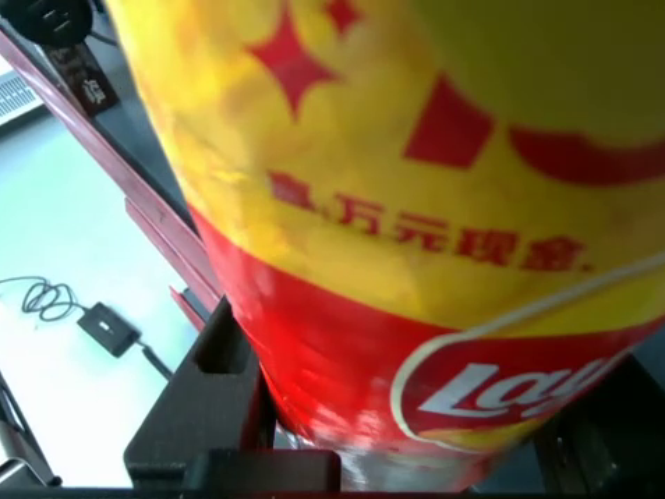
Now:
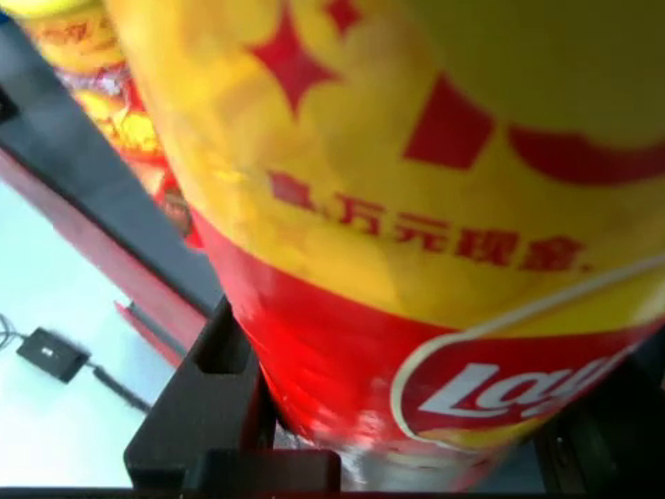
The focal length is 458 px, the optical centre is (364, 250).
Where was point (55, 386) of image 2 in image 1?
[107, 359]
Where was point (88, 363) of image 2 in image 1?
[139, 341]
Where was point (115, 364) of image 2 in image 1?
[162, 346]
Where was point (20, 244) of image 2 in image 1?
[91, 222]
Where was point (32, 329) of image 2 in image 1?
[93, 303]
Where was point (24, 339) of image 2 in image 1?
[85, 311]
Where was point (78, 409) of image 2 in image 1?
[126, 381]
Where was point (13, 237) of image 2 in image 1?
[85, 215]
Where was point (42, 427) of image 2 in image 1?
[92, 395]
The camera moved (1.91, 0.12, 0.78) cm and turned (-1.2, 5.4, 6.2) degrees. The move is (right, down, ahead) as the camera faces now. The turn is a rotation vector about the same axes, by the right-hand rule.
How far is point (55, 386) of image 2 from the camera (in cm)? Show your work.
Same point in image 1: (107, 359)
Lens distortion: small
Without the rotation = (107, 359) rotated by (1.2, -5.4, -6.2) degrees = (63, 386)
Disparity in x = 63 - 55 = 8 px, too small to triangulate
Estimated depth ≈ 131.4 cm
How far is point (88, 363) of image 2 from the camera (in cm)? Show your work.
Same point in image 1: (139, 341)
Lens distortion: small
Without the rotation = (139, 341) rotated by (1.2, -5.4, -6.2) degrees = (95, 363)
Disparity in x = 95 - 88 = 7 px, too small to triangulate
Estimated depth ≈ 133.9 cm
